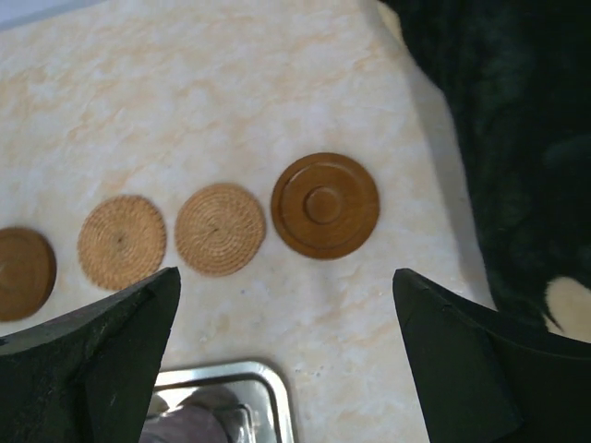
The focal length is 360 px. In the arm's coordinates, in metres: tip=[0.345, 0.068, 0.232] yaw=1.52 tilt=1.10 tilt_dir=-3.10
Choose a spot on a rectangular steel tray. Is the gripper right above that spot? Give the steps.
Rectangular steel tray: pixel (261, 411)
Where the gripper would land: (328, 292)
Offset right in the picture ≈ -0.066 m
Offset up in the picture ≈ -0.112 m
Picture right, in the arm's axes = (cos(yaw), sin(yaw)) = (cos(1.52), sin(1.52)) = (0.051, 0.999)
Picture up, in the arm's axes = (-sin(yaw), cos(yaw)) = (-0.999, 0.051)
Move = offset right × picture right + offset up × picture up = -0.066 × (0.051, 0.999) + (-0.112) × (-0.999, 0.051) = (0.109, -0.072) m
New position = tip + move = (0.345, 0.068) + (0.109, -0.072) = (0.454, -0.004) m
Length of the move = √(0.109² + (-0.072)²) = 0.131 m
Lined up (within 0.02 m)? 0.131 ≥ 0.02, so no
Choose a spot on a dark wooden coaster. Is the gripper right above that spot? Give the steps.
Dark wooden coaster: pixel (325, 202)
Where the gripper would land: (328, 292)
Offset right in the picture ≈ -0.002 m
Offset up in the picture ≈ 0.089 m
Picture right, in the arm's axes = (cos(yaw), sin(yaw)) = (cos(1.52), sin(1.52)) = (0.051, 0.999)
Picture up, in the arm's axes = (-sin(yaw), cos(yaw)) = (-0.999, 0.051)
Move = offset right × picture right + offset up × picture up = -0.002 × (0.051, 0.999) + 0.089 × (-0.999, 0.051) = (-0.089, 0.003) m
New position = tip + move = (0.345, 0.068) + (-0.089, 0.003) = (0.256, 0.071) m
Length of the move = √((-0.089)² + 0.003²) = 0.089 m
Lined up (within 0.02 m)? 0.089 ≥ 0.02, so no
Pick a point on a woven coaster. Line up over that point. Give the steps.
Woven coaster: pixel (220, 221)
Where the gripper would land: (328, 292)
Offset right in the picture ≈ -0.112 m
Offset up in the picture ≈ 0.073 m
Picture right, in the arm's axes = (cos(yaw), sin(yaw)) = (cos(1.52), sin(1.52)) = (0.051, 0.999)
Picture up, in the arm's axes = (-sin(yaw), cos(yaw)) = (-0.999, 0.051)
Move = offset right × picture right + offset up × picture up = -0.112 × (0.051, 0.999) + 0.073 × (-0.999, 0.051) = (-0.079, -0.108) m
New position = tip + move = (0.345, 0.068) + (-0.079, -0.108) = (0.266, -0.040) m
Length of the move = √((-0.079)² + (-0.108)²) = 0.134 m
Lined up already (within 0.02 m)? 0.134 ≥ 0.02, so no
